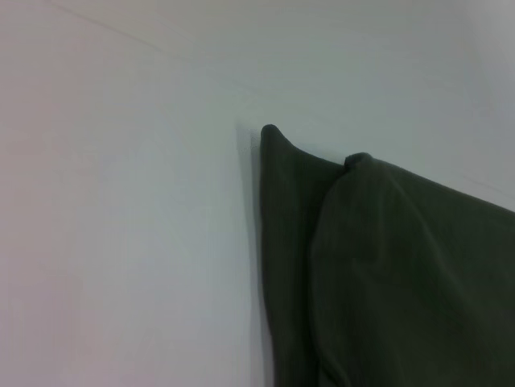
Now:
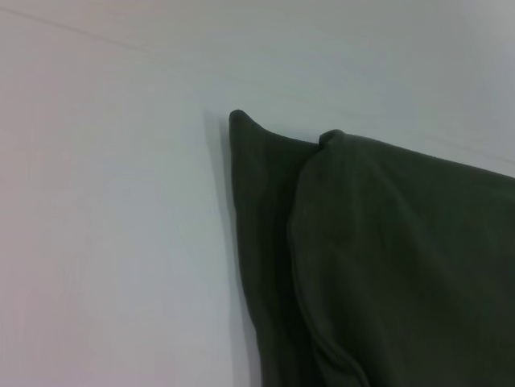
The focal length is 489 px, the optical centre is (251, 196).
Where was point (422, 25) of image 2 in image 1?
[445, 60]
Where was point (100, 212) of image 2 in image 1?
[133, 210]
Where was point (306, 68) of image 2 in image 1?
[334, 91]
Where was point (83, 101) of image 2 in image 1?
[123, 102]
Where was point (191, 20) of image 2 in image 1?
[228, 34]
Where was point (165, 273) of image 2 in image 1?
[191, 276]
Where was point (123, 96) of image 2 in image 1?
[161, 100]
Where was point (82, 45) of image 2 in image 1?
[125, 48]
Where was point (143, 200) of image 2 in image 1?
[174, 202]
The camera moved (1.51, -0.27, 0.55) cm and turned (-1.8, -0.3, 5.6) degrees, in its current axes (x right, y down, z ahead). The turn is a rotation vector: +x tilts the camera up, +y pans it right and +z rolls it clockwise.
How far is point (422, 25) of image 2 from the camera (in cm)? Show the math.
Match in image 1: (445, 60)
Lens distortion: small
Without the rotation = (445, 60) rotated by (1.8, 0.3, -5.6) degrees = (435, 24)
Parallax in x = 435 - 422 = 13 px
Pixels from centre = 435 - 251 = 184 px
Depth = (focal length * move right - pixels from centre * move ahead) / parallax = (489 * 1.51 - 184 * 0.55) / 13 = (738.39 - 101.2) / 13 = 637.19 / 13 = 49.0 cm
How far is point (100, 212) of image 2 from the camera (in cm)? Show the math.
Match in image 1: (133, 210)
Lens distortion: small
Without the rotation = (133, 210) rotated by (1.8, 0.3, -5.6) degrees = (137, 206)
Parallax in x = 137 - 100 = 37 px
Pixels from centre = 137 - 251 = -114 px
Depth = (focal length * move right - pixels from centre * move ahead) / parallax = (489 * 1.51 - (-114) * 0.55) / 37 = (738.39 - (-62.7)) / 37 = 801.09 / 37 = 21.7 cm
